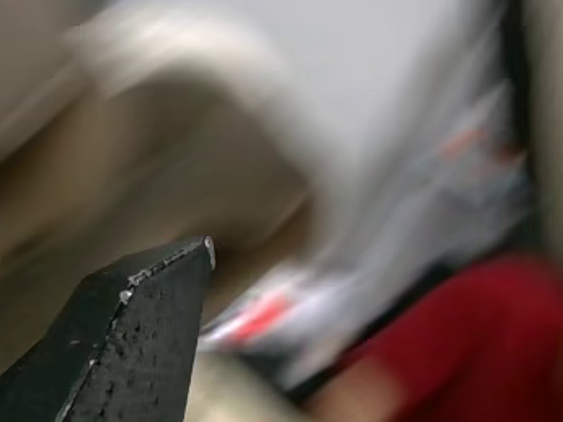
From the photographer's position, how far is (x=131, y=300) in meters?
0.076

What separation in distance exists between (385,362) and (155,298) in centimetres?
85.0

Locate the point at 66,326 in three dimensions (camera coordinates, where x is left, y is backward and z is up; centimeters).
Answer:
(2.3, -7.2, -1.2)

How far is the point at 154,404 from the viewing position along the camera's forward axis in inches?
3.21

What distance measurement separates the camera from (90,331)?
0.070 m

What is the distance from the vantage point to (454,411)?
34.15 inches

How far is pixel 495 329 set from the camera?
84.6cm

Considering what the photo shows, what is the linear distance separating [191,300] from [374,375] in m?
0.837

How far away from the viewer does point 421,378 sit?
879 mm

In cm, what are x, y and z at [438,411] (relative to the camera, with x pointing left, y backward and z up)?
(-21.8, -87.6, -27.9)

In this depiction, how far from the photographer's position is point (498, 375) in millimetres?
847

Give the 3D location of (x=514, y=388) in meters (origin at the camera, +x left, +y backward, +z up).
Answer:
(-0.316, -0.840, -0.242)

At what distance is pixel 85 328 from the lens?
2.78 inches

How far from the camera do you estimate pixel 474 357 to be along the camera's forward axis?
33.76 inches
